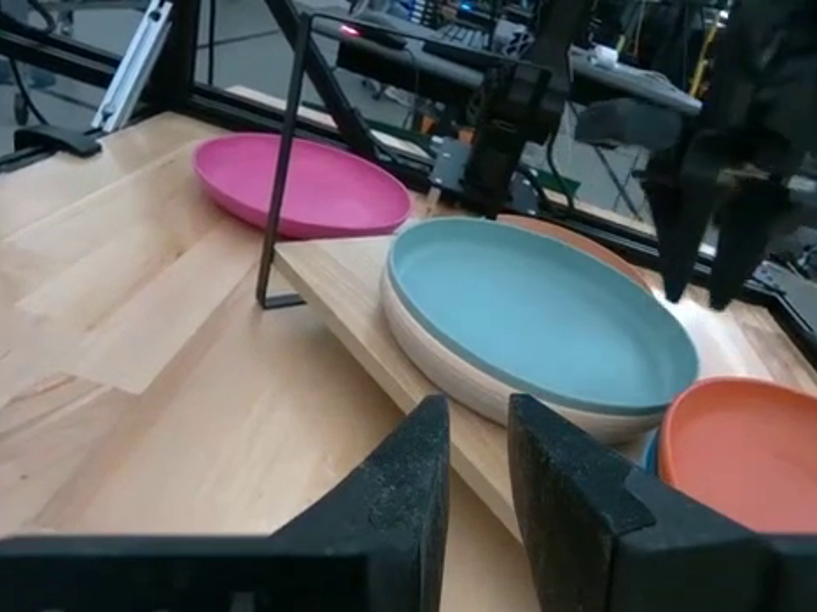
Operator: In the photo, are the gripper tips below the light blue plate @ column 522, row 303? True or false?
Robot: true
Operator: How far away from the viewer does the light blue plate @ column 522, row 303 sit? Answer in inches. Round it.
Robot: roughly 13 in
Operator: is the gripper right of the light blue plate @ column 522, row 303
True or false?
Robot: false
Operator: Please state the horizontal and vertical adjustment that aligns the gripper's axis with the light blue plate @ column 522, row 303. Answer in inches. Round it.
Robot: right 2 in, then down 2 in
